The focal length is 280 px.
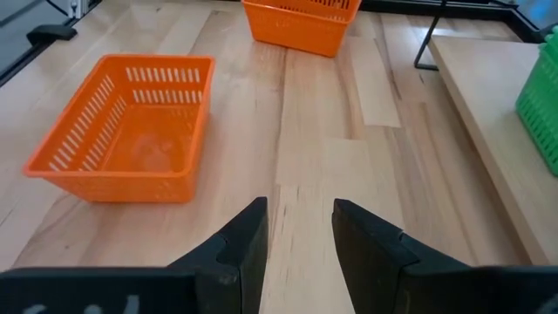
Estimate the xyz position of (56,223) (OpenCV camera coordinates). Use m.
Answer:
(-0.177, 0.052, 0.223)

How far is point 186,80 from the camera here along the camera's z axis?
0.973ft

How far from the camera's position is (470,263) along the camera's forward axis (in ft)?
0.716

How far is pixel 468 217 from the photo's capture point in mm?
245

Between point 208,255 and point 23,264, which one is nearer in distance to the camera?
point 208,255

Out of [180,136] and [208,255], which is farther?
[180,136]

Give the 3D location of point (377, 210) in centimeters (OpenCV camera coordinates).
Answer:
(8.7, 4.5, 24.6)

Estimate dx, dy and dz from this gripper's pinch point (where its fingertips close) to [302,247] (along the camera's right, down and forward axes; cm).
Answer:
(0.8, 5.1, 11.2)

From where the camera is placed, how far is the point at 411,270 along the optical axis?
0.057 meters

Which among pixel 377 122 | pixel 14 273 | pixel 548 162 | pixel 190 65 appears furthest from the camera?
pixel 377 122

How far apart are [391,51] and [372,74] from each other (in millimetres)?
79

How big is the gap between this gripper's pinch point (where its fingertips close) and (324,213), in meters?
0.138

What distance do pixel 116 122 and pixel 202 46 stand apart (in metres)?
0.184

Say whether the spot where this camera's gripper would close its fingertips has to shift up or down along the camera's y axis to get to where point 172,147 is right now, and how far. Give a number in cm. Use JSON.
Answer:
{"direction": "up", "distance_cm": 2.9}

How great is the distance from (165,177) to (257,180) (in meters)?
0.090

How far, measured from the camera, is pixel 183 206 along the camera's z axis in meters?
0.239

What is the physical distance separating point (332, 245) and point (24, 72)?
418mm

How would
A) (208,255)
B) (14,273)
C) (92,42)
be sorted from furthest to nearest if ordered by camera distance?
(92,42) > (208,255) > (14,273)

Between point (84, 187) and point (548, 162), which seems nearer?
point (84, 187)

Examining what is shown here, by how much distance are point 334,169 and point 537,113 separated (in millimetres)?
177

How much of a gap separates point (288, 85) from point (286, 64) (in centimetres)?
5.0

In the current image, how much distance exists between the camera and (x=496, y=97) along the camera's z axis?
0.284 metres

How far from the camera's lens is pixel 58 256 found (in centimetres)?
20.7

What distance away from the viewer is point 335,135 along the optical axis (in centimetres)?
30.3

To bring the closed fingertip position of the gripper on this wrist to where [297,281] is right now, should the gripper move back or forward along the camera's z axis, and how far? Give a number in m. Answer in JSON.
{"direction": "forward", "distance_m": 0.095}

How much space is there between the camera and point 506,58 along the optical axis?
33.3 centimetres

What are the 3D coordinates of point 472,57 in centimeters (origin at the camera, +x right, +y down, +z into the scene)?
(23.1, -12.1, 33.2)
